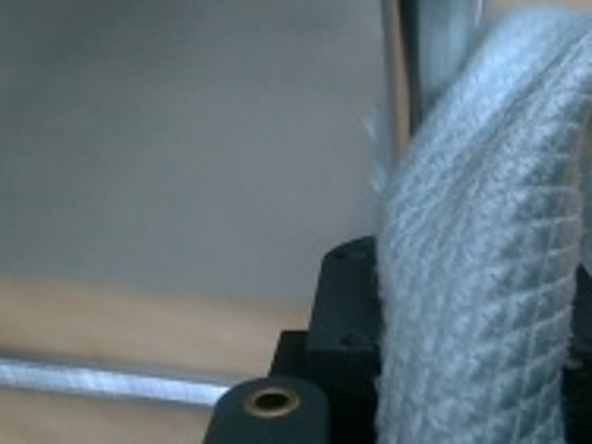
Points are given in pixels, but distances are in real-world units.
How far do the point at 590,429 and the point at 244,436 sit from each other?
38 millimetres

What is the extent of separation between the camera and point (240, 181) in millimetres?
221

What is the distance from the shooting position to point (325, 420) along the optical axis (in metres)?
0.069

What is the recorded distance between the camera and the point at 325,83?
24.9cm

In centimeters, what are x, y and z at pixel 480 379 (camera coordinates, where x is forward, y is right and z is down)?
(7.1, 2.0, 1.7)

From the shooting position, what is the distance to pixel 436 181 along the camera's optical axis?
8.6 centimetres

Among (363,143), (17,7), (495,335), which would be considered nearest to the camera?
(495,335)

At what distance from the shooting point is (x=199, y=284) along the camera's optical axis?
0.195m

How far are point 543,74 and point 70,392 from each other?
14.1 cm

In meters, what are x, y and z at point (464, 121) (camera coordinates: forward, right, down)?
(0.088, 0.022, -0.013)

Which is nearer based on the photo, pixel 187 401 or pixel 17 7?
pixel 187 401

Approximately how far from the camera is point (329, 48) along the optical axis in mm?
263

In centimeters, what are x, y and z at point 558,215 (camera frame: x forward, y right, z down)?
(7.7, 3.1, -0.1)

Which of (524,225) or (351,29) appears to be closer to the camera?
(524,225)

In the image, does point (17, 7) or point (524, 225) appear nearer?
point (524, 225)

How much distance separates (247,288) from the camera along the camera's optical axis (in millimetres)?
191

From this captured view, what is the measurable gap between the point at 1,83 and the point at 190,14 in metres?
0.077

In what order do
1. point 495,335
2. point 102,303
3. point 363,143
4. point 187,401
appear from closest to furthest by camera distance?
point 495,335, point 187,401, point 102,303, point 363,143

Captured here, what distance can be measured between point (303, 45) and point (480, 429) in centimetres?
21.7

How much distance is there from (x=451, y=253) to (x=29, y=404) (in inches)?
5.36

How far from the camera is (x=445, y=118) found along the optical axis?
0.293 feet

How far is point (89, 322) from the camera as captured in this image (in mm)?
192

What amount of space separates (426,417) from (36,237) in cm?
17.3
